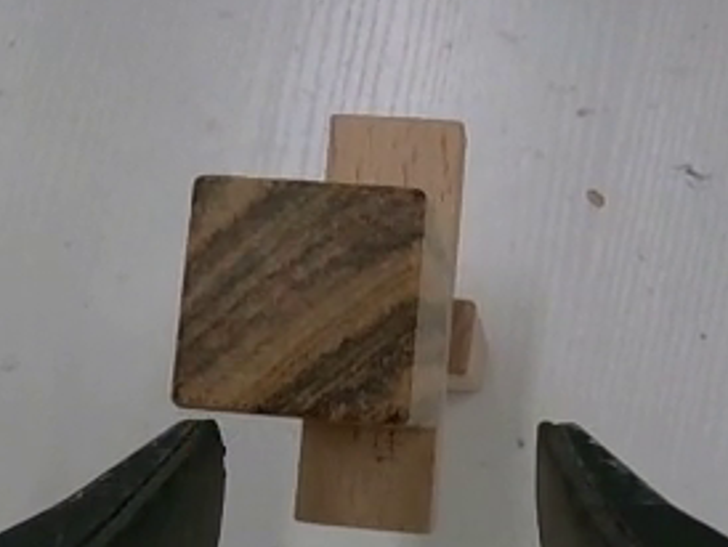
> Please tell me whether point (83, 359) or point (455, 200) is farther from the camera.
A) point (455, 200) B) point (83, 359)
B) point (83, 359)
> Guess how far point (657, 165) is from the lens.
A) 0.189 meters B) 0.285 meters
B) 0.285 meters
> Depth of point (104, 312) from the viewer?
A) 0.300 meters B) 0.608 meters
A) 0.300 meters
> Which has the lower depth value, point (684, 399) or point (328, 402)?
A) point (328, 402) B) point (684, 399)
A) point (328, 402)
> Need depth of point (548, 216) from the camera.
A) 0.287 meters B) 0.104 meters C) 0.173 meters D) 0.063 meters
A) 0.287 meters
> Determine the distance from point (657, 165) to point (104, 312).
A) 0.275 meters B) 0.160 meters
B) 0.160 meters
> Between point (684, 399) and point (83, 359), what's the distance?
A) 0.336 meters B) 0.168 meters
B) 0.168 meters
